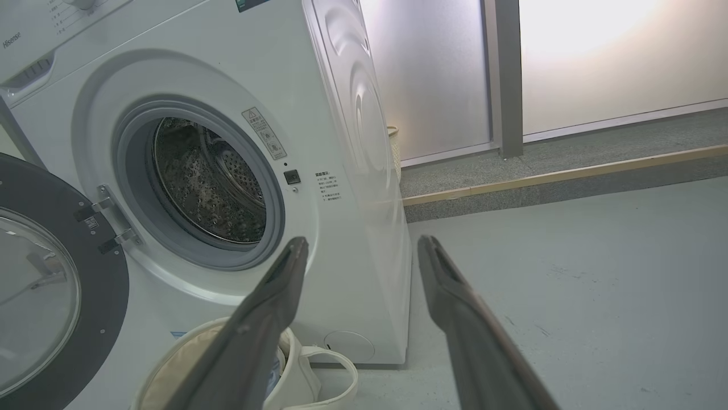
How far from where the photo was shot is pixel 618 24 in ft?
3.308

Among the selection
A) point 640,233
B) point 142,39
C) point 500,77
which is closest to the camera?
point 142,39

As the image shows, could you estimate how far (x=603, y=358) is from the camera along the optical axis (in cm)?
52.4

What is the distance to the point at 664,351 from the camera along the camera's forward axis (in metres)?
0.496

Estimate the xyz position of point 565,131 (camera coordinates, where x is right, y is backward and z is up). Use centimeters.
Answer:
(88.0, -118.4, 31.0)

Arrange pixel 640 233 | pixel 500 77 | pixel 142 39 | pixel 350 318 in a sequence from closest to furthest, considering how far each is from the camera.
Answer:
pixel 142 39 → pixel 350 318 → pixel 640 233 → pixel 500 77

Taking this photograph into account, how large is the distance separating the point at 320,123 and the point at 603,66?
1.324 m

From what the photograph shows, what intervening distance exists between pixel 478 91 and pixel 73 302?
1.437m

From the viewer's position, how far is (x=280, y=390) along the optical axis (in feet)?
1.368

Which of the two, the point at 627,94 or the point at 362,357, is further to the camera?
the point at 627,94

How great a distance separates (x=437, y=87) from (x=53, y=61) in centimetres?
120.6

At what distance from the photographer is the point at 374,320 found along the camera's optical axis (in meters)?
0.537

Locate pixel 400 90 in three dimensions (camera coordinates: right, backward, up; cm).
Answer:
(17.9, -127.4, 51.4)

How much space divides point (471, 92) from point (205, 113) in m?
1.146

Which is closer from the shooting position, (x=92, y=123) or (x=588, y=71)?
(x=92, y=123)

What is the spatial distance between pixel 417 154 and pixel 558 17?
759 mm

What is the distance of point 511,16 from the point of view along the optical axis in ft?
3.202

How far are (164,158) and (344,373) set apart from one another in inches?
24.39

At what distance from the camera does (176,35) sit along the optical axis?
14.17 inches

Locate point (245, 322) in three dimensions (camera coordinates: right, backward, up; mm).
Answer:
(-29, -70, -30)

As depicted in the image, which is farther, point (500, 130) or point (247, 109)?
point (500, 130)

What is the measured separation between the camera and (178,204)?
2.035 feet

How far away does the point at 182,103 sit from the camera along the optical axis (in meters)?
0.422
